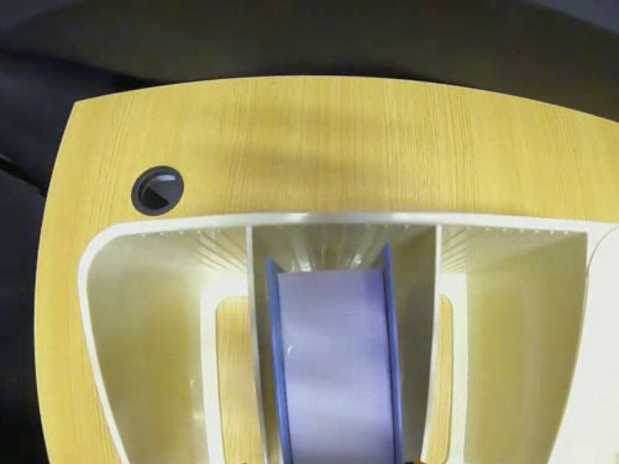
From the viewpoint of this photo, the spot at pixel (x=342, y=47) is 34.6 cm away.
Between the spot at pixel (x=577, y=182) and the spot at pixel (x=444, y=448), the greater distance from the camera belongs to the spot at pixel (x=577, y=182).
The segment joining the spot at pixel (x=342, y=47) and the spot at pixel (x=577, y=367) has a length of 35.4 cm.
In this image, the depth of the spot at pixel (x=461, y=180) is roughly 35.9 cm.
